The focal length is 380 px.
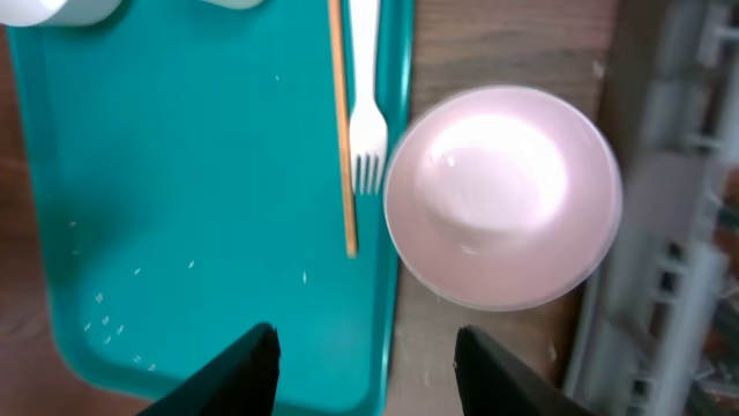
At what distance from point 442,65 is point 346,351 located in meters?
0.213

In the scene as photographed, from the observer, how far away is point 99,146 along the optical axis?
0.295 metres

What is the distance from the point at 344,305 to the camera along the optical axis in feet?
0.903

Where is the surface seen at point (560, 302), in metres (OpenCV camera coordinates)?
(0.128, 0.063, 0.246)

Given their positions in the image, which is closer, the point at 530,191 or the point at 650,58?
the point at 650,58

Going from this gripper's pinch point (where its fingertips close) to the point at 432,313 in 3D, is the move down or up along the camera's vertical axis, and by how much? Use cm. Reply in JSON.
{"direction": "down", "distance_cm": 4.2}

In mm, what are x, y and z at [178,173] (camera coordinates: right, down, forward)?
(-143, -25, 283)

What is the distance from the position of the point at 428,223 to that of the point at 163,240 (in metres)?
0.214

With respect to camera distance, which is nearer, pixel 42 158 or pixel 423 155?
pixel 423 155

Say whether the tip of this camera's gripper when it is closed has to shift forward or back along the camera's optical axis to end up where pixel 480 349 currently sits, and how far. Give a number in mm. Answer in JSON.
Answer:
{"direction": "back", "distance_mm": 18}

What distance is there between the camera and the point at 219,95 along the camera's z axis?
26.2cm

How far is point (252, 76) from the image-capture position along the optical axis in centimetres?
25.4

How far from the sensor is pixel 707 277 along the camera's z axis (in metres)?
0.131

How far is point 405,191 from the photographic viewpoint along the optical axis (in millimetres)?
218

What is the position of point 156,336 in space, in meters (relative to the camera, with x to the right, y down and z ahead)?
(-0.182, 0.113, 0.323)

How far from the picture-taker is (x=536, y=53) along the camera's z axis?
218 millimetres

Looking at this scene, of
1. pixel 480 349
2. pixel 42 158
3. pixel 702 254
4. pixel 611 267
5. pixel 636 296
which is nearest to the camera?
pixel 480 349

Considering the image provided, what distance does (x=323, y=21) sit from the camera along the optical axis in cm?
23.5

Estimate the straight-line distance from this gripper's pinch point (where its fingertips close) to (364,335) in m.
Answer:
0.192

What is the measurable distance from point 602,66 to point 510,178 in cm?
8.1

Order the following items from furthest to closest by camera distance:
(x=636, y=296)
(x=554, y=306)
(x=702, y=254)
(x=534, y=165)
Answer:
(x=554, y=306) > (x=534, y=165) > (x=636, y=296) > (x=702, y=254)

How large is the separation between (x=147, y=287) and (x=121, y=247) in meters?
0.039

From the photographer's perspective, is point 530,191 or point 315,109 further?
point 315,109

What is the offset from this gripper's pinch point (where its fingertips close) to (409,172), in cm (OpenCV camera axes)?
(2.5, -5.4, 12.1)

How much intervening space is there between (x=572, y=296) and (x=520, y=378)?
211 millimetres

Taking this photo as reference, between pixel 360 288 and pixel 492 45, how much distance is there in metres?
0.180

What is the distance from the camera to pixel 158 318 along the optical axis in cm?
31.8
